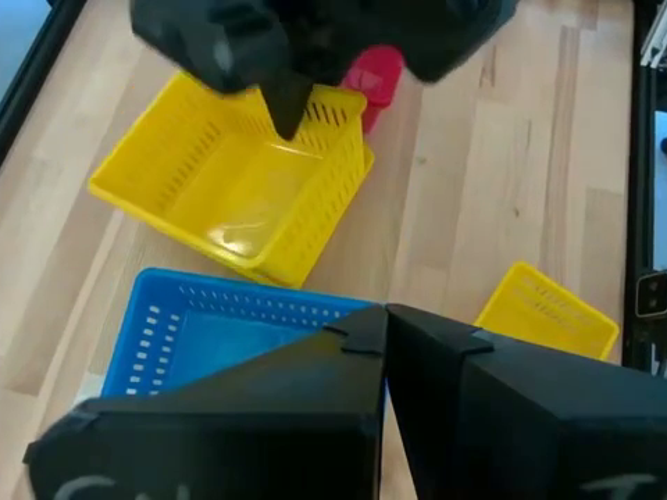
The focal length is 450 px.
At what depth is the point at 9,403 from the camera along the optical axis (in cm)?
43.5

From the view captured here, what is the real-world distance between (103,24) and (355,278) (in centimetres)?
47.8

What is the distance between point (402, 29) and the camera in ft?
0.662

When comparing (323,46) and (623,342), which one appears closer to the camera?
(323,46)

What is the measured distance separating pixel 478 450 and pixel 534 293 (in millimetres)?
432

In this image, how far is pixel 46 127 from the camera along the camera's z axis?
1.768 feet

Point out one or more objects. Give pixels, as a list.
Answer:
- yellow basket (239,188)
- blue basket (225,327)

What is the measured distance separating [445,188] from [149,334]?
14.38 inches

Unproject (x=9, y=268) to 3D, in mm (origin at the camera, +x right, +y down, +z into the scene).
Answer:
(-346, 20, 479)

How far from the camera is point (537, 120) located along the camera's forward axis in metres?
0.558

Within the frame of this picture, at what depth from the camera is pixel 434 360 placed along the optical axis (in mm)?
74

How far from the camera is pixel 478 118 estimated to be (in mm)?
556

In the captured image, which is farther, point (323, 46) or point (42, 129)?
point (42, 129)

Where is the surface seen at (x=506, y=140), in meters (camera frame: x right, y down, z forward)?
(0.211, -0.133, 0.546)

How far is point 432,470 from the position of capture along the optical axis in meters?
0.078

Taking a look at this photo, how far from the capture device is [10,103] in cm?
53.7

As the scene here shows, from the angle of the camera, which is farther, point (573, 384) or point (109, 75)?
point (109, 75)

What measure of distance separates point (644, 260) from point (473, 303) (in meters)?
0.205
